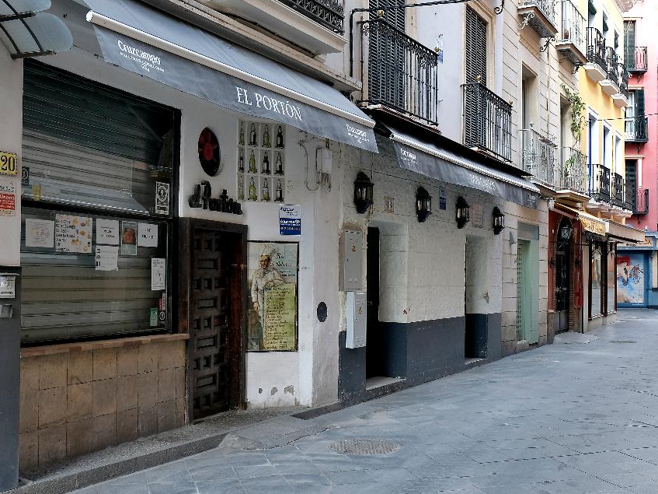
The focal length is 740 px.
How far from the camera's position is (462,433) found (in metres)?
8.12

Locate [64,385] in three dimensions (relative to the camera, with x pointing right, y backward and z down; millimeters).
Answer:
(-2202, -6106, 1152)

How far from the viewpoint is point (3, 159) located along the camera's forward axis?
17.3 ft

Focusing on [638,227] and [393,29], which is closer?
[393,29]

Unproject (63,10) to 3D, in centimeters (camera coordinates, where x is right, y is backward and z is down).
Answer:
(-210, -577, -186)

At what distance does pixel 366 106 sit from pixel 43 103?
4650mm

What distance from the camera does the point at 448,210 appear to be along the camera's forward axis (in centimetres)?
1279

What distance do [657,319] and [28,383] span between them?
2727 cm

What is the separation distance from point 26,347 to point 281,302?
341 cm

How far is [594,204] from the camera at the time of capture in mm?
22583

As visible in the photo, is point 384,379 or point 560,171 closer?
point 384,379

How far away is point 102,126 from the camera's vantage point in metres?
6.78

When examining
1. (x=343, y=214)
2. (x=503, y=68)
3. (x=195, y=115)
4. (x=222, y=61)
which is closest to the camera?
(x=222, y=61)

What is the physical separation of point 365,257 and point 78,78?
4.78 meters

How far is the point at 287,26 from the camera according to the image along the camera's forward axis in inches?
315

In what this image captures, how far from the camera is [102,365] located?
6.51 meters

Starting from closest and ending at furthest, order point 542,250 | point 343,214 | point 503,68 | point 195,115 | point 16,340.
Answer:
point 16,340 < point 195,115 < point 343,214 < point 503,68 < point 542,250

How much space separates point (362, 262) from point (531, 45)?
10.0 metres

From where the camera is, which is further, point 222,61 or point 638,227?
point 638,227

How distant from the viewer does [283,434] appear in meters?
7.58

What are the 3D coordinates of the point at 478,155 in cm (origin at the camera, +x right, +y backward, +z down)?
(263, -1300, -162)

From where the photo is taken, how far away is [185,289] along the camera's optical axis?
753 centimetres

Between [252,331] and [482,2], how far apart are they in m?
8.91
